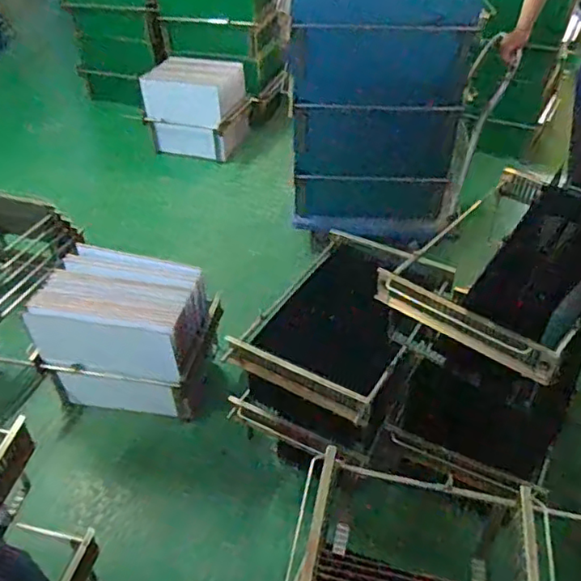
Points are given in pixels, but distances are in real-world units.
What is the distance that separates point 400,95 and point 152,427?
1605 mm

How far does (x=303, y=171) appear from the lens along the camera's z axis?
252.3 centimetres

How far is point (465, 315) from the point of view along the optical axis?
131.6 centimetres

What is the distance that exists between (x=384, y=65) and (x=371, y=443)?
1501 mm

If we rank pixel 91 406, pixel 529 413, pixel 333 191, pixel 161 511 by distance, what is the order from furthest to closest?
pixel 333 191 → pixel 91 406 → pixel 161 511 → pixel 529 413

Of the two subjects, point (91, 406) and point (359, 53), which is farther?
point (359, 53)

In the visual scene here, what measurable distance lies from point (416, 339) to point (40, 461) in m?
1.235

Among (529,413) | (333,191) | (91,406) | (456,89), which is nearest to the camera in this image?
(529,413)

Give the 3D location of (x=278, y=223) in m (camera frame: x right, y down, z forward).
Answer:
(-0.056, -0.318, 2.806)

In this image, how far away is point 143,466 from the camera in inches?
71.46

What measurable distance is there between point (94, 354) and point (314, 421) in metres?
0.715

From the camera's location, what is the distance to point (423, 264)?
1721mm

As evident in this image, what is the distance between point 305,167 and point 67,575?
5.789ft

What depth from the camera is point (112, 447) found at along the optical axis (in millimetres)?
1859

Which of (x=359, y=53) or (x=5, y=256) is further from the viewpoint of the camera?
(x=359, y=53)

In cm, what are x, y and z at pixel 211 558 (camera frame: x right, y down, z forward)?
(-21.7, 73.9, 162.4)

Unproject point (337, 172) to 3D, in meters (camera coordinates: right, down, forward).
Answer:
(0.203, -0.505, 2.530)

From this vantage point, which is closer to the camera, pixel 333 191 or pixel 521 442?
pixel 521 442

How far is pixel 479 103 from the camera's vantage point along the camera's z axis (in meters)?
2.326

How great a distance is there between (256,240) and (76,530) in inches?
60.54

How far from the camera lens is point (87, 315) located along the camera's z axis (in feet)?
6.026

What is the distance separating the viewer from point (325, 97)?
7.943 ft

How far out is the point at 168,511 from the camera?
5.634ft
